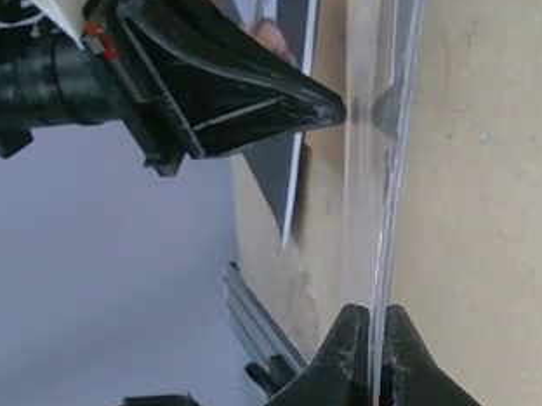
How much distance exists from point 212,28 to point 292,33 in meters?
0.145

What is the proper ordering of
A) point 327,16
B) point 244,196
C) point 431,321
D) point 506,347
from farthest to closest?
point 244,196 > point 327,16 > point 431,321 > point 506,347

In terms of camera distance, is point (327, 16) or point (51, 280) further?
point (51, 280)

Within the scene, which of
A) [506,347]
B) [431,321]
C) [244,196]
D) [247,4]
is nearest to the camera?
[506,347]

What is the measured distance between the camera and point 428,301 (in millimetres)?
385

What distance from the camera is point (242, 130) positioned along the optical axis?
0.413 m

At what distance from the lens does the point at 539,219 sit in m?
0.281

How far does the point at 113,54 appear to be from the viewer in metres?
0.373

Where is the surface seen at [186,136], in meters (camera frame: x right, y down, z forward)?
(-0.042, -0.034, 0.407)

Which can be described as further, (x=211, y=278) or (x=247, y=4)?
(x=211, y=278)

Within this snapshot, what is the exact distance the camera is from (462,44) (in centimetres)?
32.1

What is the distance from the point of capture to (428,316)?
1.270 feet

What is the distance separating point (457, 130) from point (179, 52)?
0.138 metres

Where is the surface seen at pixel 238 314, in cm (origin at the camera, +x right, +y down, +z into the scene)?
(-3.2, 12.2, 82.5)

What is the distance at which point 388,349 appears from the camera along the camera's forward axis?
4.37 inches

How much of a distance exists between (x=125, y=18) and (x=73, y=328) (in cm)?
53.9

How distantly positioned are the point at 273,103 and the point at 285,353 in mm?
323

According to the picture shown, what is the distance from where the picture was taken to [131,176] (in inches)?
31.99

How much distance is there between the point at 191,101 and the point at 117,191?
0.432 meters

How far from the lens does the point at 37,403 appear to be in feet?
2.774

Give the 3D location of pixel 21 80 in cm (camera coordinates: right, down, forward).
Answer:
(-12.6, -6.2, 41.3)

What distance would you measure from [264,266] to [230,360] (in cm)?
22.5

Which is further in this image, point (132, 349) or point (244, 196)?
point (132, 349)
